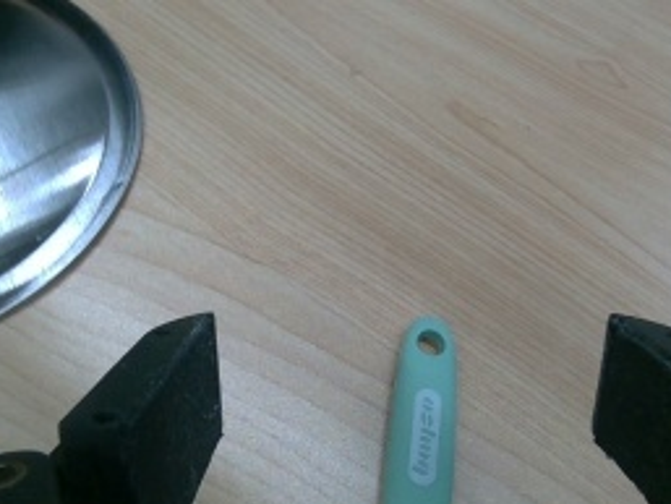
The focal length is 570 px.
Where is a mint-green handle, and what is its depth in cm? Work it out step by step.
Pixel: (413, 481)
Endpoints: (381, 469), (451, 474)
Size in pixels = √((451 - 381)² + (474 - 469)²) = 70 px
True size ≈ 1.8 cm
Distance from the camera = focal length × true size / size in pixels = 570 × 1.8 / 70 = 14.7 cm
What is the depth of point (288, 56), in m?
0.200
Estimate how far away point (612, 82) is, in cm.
22.0
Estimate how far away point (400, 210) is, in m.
0.181
